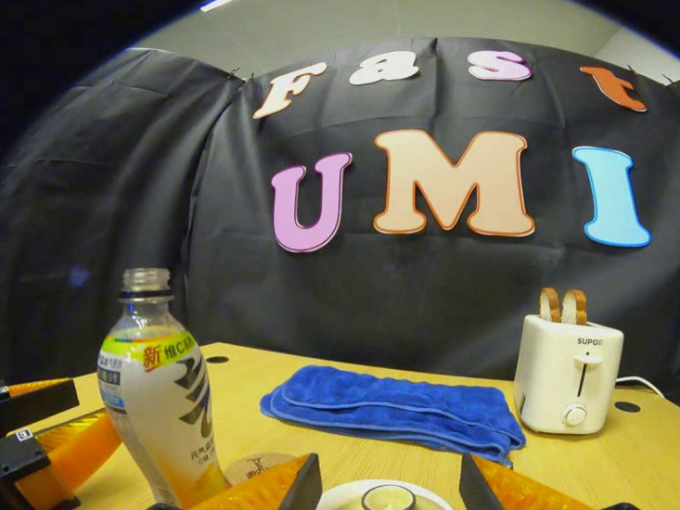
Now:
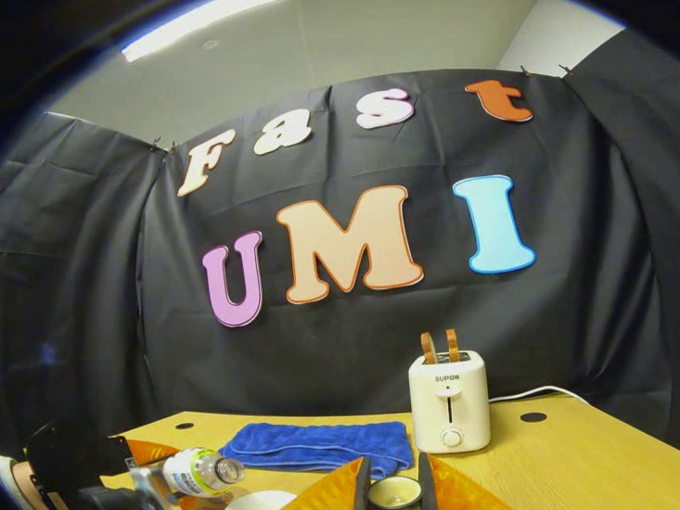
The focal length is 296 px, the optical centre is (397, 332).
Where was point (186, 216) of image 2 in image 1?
[259, 137]
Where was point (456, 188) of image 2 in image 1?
[576, 153]
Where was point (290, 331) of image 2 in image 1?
[367, 264]
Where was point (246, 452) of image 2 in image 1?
[304, 403]
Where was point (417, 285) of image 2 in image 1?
[526, 238]
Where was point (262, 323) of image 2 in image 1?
[333, 251]
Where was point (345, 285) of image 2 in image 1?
[446, 221]
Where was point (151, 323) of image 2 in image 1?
[198, 242]
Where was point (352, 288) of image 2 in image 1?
[454, 227]
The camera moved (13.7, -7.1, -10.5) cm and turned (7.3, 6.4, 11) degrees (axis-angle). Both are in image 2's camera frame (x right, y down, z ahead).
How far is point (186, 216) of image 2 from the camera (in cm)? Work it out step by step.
Match in image 1: (259, 137)
Lens distortion: too large to triangulate
Depth: about 93.9 cm
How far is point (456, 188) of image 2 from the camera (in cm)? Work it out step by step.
Match in image 1: (576, 153)
Lens distortion: too large to triangulate
Depth: about 76.6 cm
